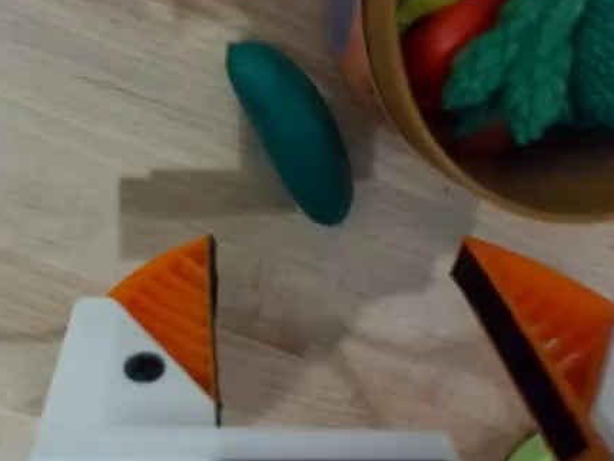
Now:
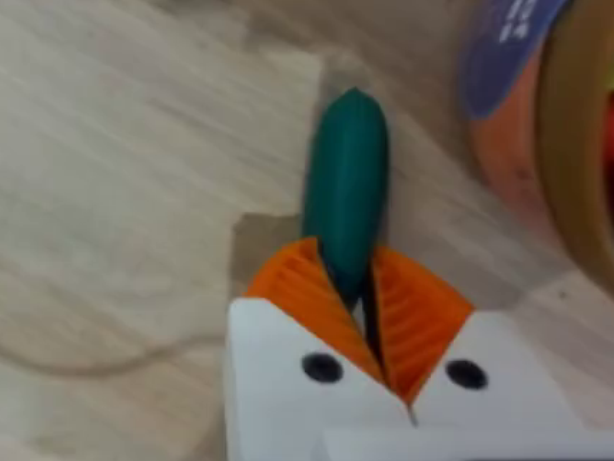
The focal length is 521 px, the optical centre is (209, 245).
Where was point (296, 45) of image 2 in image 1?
[194, 10]
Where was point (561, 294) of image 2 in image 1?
[448, 188]
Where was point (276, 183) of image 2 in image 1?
[199, 132]
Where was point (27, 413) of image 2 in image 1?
[17, 376]
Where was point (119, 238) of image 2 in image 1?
[72, 202]
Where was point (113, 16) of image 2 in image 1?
[34, 7]
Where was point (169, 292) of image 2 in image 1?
[124, 243]
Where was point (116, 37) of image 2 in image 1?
[39, 25]
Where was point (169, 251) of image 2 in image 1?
[118, 206]
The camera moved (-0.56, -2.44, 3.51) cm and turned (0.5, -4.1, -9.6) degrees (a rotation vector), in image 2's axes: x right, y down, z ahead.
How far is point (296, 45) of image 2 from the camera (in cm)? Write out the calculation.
Same point in image 1: (194, 10)
Lens distortion: small
Without the rotation = (194, 10) rotated by (-0.5, 4.1, 9.6) degrees = (270, 19)
Parallax in x = 270 - 296 = -26 px
Pixels from centre = 270 - 209 = 61 px
Depth = (focal length · move right - pixels from centre · move ahead) / parallax = (521 · (-0.56) - 61 · 3.51) / (-26) = (-291.76 - 214.11) / (-26) = -505.87 / (-26) = 19.5 cm
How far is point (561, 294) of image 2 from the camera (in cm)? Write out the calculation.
Same point in image 1: (448, 188)
Lens distortion: small
Without the rotation = (448, 188) rotated by (-0.5, 4.1, 9.6) degrees = (501, 236)
Parallax in x = 501 - 561 = -60 px
Pixels from centre = 501 - 209 = 292 px
Depth = (focal length · move right - pixels from centre · move ahead) / parallax = (521 · (-0.56) - 292 · 3.51) / (-60) = (-291.76 - 1024.92) / (-60) = -1316.68 / (-60) = 21.9 cm
